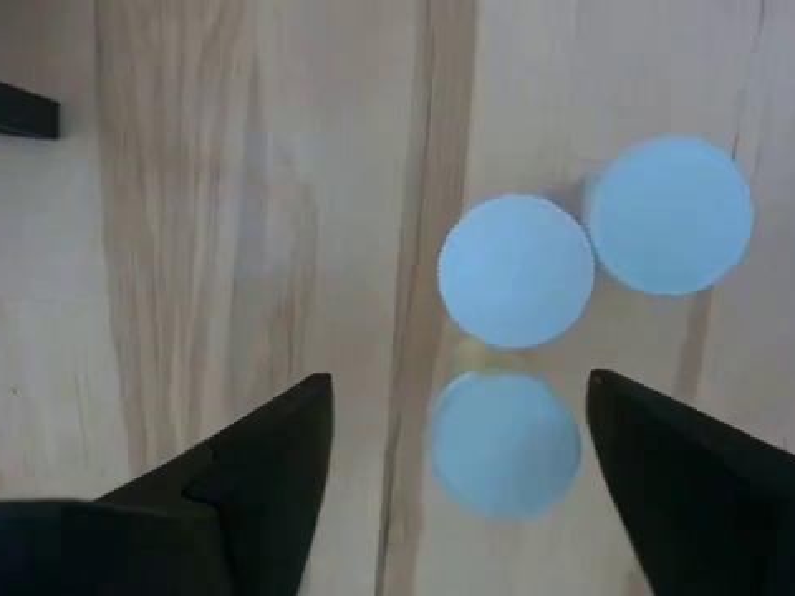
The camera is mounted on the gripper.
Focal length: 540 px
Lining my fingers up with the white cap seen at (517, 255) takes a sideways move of 0.8 cm right.
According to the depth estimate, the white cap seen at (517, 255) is 9.0 cm from the camera.
